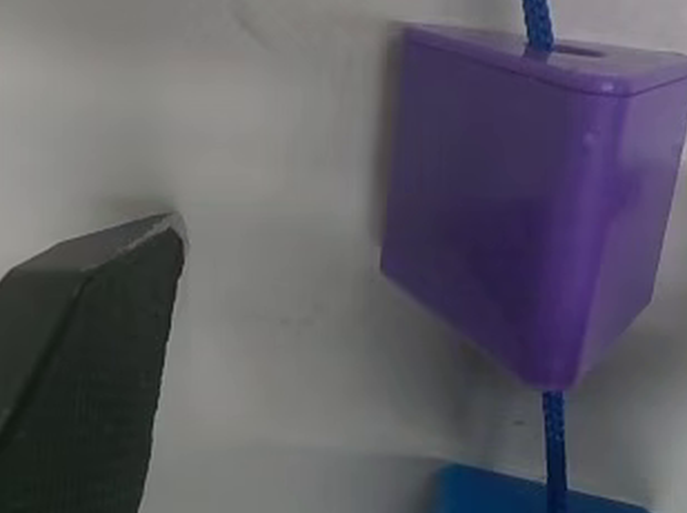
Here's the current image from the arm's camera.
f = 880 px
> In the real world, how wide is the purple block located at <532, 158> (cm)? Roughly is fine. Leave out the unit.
3
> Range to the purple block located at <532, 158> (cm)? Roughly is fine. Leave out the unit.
8
